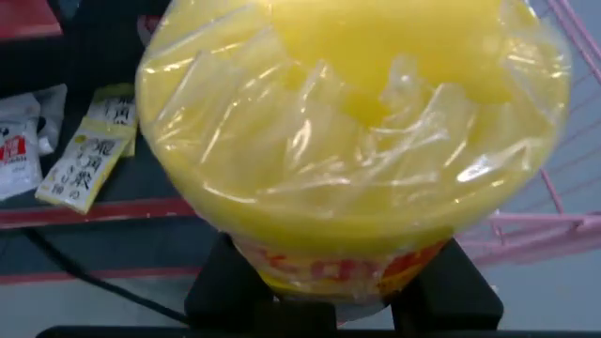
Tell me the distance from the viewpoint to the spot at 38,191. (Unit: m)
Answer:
roughly 0.588 metres
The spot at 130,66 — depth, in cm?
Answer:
roughly 66.7 centimetres
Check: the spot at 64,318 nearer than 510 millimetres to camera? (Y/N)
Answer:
N
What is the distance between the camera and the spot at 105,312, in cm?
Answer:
roughly 94.3 centimetres
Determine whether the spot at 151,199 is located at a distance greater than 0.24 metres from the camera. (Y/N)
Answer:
Y
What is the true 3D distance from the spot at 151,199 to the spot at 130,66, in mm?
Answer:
roughly 304 millimetres
